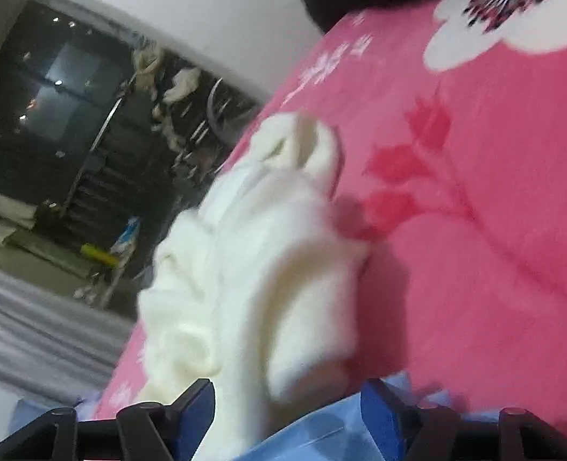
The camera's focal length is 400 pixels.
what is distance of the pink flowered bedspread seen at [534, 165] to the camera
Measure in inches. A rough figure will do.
Looks like 6 inches.
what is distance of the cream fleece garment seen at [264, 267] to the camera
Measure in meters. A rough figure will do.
The camera is 0.18 meters from the cream fleece garment seen at [264, 267].
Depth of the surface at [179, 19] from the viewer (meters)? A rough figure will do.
Maybe 1.33 meters.
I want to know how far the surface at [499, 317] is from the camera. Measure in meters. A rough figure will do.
The surface at [499, 317] sits about 0.14 meters away.
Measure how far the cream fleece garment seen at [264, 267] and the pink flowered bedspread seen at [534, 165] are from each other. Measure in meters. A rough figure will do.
Around 0.14 meters, point to point.
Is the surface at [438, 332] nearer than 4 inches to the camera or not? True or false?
False
